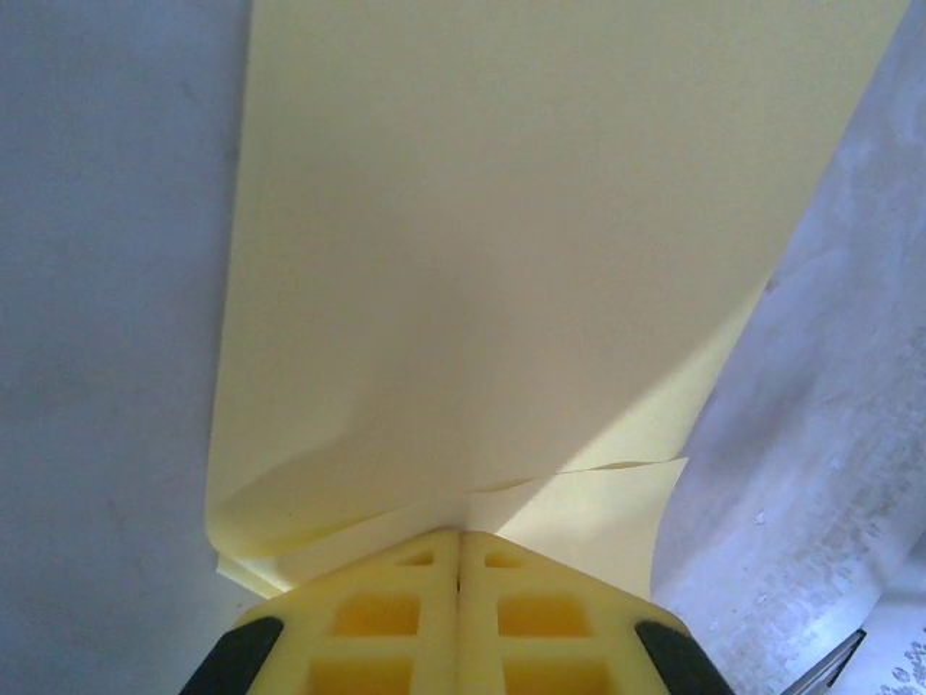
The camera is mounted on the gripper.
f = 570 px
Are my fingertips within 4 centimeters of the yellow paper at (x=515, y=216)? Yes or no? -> no
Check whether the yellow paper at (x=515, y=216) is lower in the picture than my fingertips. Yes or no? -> no
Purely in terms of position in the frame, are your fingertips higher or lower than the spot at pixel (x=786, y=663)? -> higher
